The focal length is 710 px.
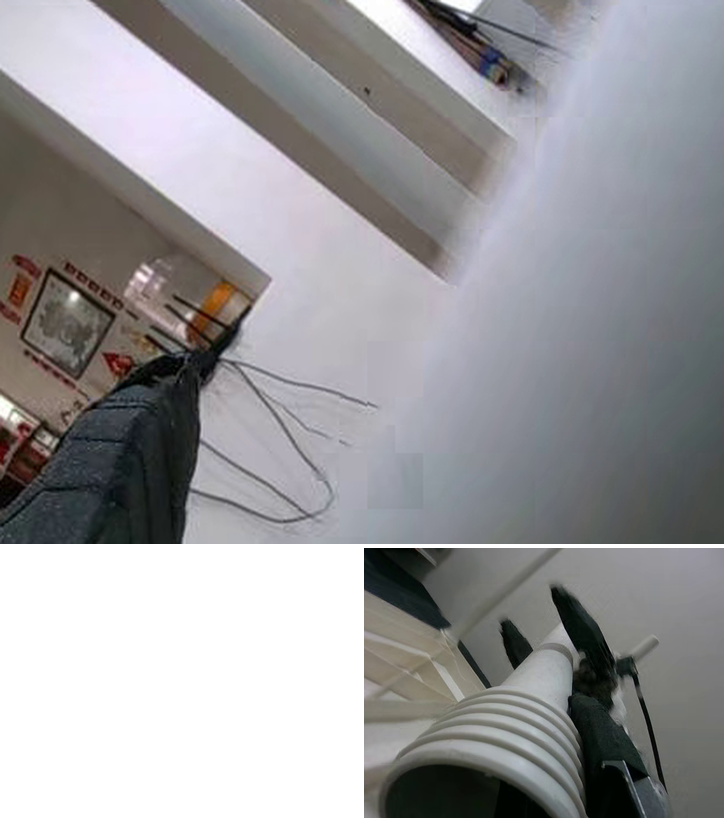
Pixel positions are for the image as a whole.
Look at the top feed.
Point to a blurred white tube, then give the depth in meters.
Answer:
(663,350), 0.092 meters

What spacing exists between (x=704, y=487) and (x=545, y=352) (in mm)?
28

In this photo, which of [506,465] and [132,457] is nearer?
[132,457]

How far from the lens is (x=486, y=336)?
11.6cm

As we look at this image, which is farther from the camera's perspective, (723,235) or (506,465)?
(506,465)

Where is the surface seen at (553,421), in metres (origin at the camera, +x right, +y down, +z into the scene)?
(0.028, 0.022, 0.104)

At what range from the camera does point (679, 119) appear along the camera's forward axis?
3.14 inches

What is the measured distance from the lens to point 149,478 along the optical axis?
7.9 cm

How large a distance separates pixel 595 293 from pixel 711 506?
0.100 feet

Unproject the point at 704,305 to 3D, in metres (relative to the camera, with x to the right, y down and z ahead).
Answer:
(0.032, 0.003, 0.069)

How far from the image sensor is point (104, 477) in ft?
0.237

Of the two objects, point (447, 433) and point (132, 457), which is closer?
point (132, 457)

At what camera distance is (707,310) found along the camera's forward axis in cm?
6.8

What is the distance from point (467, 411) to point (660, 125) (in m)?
0.053

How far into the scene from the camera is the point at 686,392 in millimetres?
90

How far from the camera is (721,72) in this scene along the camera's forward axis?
0.253 feet

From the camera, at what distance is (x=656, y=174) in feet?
0.259

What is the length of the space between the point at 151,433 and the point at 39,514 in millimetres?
18
